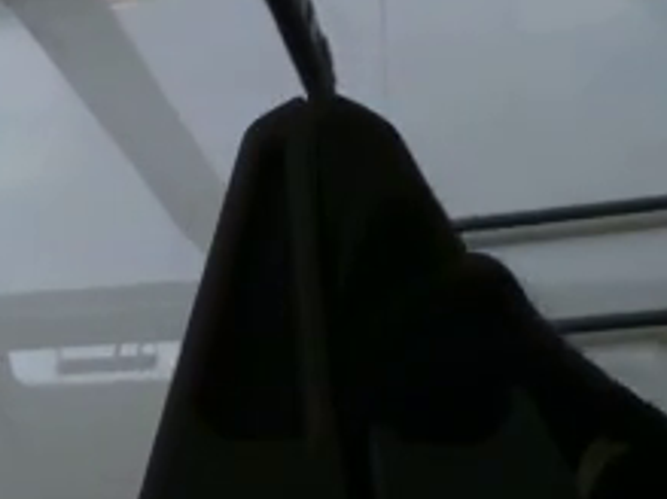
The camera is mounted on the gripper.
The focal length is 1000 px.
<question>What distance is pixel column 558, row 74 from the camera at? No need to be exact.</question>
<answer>106 cm.</answer>
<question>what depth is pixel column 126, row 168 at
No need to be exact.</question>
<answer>109 cm.</answer>
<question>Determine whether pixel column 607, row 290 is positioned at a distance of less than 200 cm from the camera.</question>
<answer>Yes.</answer>
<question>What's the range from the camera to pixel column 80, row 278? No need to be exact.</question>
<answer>105 cm.</answer>
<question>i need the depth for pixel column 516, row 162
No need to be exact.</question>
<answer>104 cm.</answer>
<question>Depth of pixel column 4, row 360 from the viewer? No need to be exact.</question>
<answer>103 cm.</answer>
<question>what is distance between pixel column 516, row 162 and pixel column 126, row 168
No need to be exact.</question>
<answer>42 cm.</answer>
